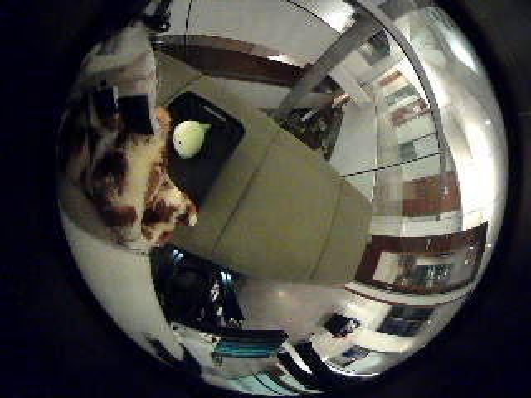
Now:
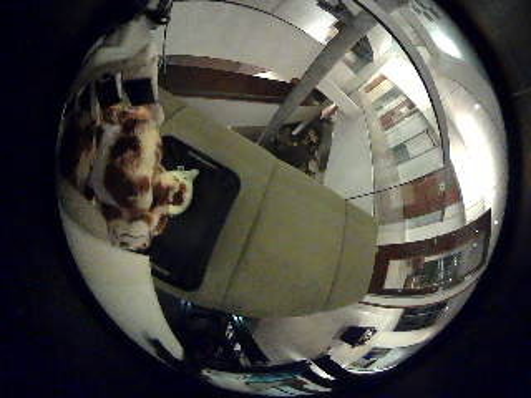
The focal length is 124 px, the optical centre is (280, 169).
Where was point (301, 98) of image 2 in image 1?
[312, 84]
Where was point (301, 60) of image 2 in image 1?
[315, 47]
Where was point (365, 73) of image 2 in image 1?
[381, 67]
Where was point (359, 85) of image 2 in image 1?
[373, 77]
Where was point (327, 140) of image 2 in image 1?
[336, 129]
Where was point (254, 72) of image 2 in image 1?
[268, 54]
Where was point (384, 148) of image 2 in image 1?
[391, 143]
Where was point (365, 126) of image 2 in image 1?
[375, 120]
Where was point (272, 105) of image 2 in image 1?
[284, 88]
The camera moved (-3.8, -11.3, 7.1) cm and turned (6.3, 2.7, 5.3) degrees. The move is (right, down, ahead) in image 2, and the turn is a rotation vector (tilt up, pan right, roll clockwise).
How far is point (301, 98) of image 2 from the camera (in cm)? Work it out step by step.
In image 1: (312, 84)
Lens distortion: too large to triangulate
Depth ≈ 428.9 cm
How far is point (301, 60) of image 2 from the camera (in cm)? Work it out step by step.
In image 1: (315, 47)
Lens distortion: too large to triangulate
Depth ≈ 309.6 cm
